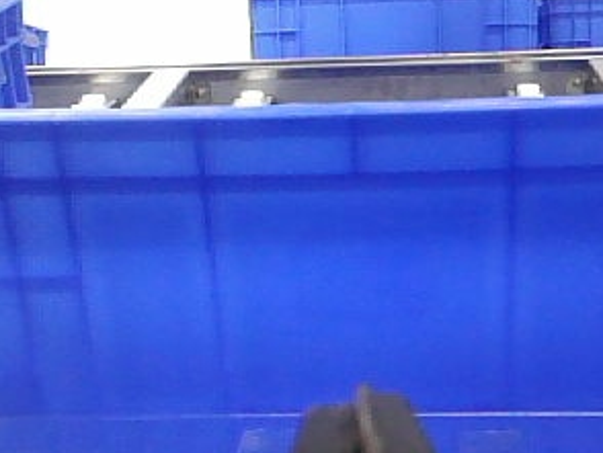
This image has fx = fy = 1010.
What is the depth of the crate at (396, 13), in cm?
147.8
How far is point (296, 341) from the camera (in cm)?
48.5
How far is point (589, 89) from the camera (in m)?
1.078
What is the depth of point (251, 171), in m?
0.453
